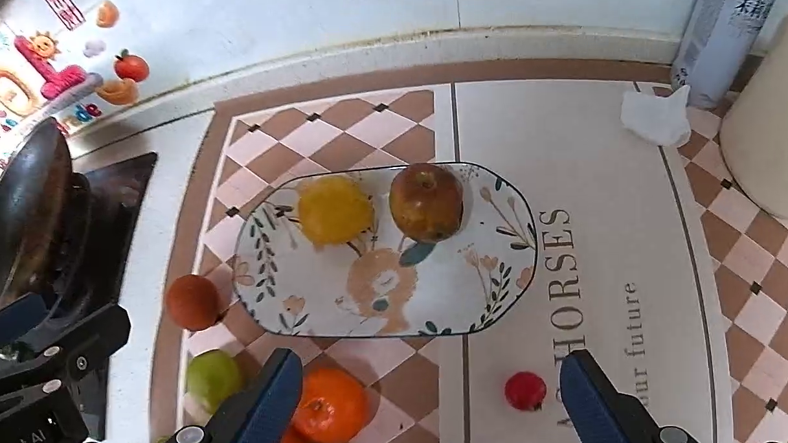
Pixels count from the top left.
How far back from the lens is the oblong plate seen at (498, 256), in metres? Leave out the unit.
0.347
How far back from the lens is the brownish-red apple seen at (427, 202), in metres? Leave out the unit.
0.316
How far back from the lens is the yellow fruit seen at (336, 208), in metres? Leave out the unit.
0.326
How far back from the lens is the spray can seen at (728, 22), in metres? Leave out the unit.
0.277
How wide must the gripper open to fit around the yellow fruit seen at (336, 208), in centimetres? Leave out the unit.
6.6
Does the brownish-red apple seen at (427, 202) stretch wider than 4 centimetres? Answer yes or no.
yes
